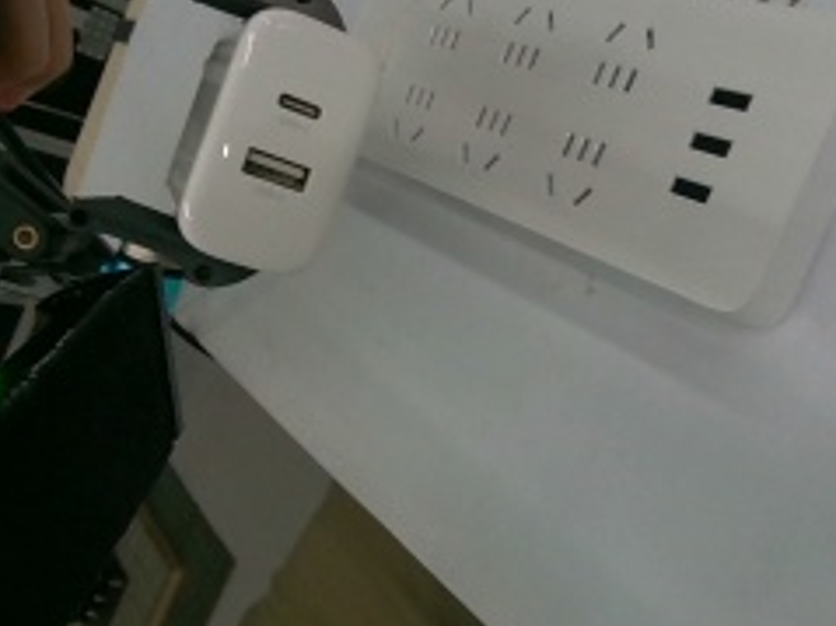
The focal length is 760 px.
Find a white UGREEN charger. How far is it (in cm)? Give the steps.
Pixel: (271, 141)
Edge pixels: (228, 261), (311, 24)
Apparent size = √((311 − 228)² + (261 − 24)²) = 251 px
Real size ≈ 4.6 cm
Depth = focal length × real size ÷ apparent size = 760 × 4.6 ÷ 251 = 13.9 cm
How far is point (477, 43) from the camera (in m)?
0.29
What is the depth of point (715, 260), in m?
0.21
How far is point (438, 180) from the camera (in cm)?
28.5
